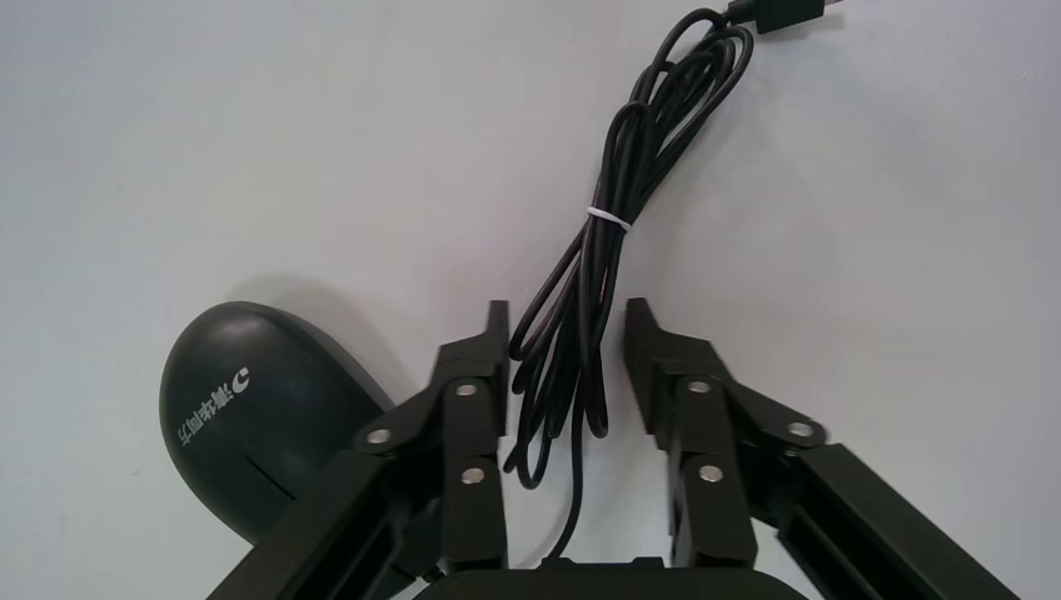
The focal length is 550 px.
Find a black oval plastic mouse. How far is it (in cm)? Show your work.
Location: (249, 401)
Edges: (181, 475), (323, 333)
Size in pixels = sqrt((323 - 181)^2 + (475 - 333)^2) = 201 px
Actual size: about 6.9 cm
Distance = focal length * actual size / size in pixels = 550 * 6.9 / 201 = 18.9 cm
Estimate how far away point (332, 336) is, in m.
0.20
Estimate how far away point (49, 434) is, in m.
0.23
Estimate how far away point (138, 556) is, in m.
0.22
